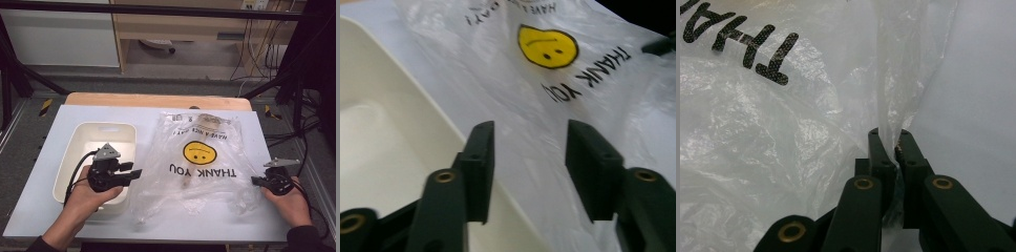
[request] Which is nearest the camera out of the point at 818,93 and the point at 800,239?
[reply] the point at 800,239
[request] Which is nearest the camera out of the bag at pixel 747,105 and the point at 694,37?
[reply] the bag at pixel 747,105
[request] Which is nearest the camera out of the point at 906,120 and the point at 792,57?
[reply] the point at 906,120
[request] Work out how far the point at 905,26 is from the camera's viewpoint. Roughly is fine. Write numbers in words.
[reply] one hundred twenty-six millimetres
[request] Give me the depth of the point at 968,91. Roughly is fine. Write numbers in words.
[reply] one hundred twenty millimetres
